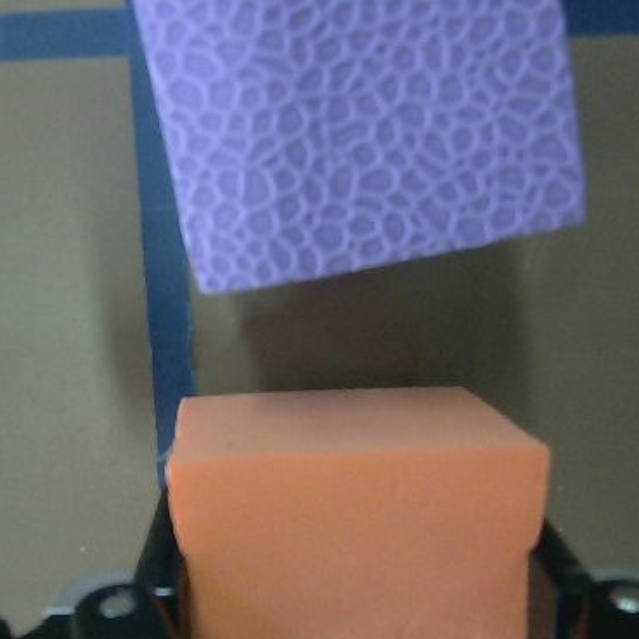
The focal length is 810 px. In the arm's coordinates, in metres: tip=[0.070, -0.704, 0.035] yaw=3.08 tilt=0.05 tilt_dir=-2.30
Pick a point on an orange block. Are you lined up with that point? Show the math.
Orange block: at (361, 506)
Going straight down, the gripper lands at: (346, 526)
Offset right in the picture ≈ 0.000 m
Offset up in the picture ≈ 0.016 m
Picture right, in the arm's axes = (cos(yaw), sin(yaw)) = (cos(3.08), sin(3.08)) = (-0.998, 0.062)
Picture up, in the arm's axes = (-sin(yaw), cos(yaw)) = (-0.062, -0.998)
Move = offset right × picture right + offset up × picture up = 0.000 × (-0.998, 0.062) + 0.016 × (-0.062, -0.998) = (-0.001, -0.016) m
Target = tip + move = (0.070, -0.704) + (-0.001, -0.016) = (0.069, -0.720) m
Distance to move = √((-0.001)² + (-0.016)²) = 0.016 m
Lined up (within 0.02 m)? 0.016 < 0.02, so yes
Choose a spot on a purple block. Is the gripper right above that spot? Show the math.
Purple block: at (354, 89)
Going straight down, the gripper lands at: (346, 526)
Offset right in the picture ≈ -0.001 m
Offset up in the picture ≈ 0.079 m
Picture right, in the arm's axes = (cos(yaw), sin(yaw)) = (cos(3.08), sin(3.08)) = (-0.998, 0.062)
Picture up, in the arm's axes = (-sin(yaw), cos(yaw)) = (-0.062, -0.998)
Move = offset right × picture right + offset up × picture up = -0.001 × (-0.998, 0.062) + 0.079 × (-0.062, -0.998) = (-0.004, -0.079) m
Target = tip + move = (0.070, -0.704) + (-0.004, -0.079) = (0.066, -0.783) m
Distance to move = √((-0.004)² + (-0.079)²) = 0.079 m
Lined up (within 0.02 m)? 0.079 ≥ 0.02, so no
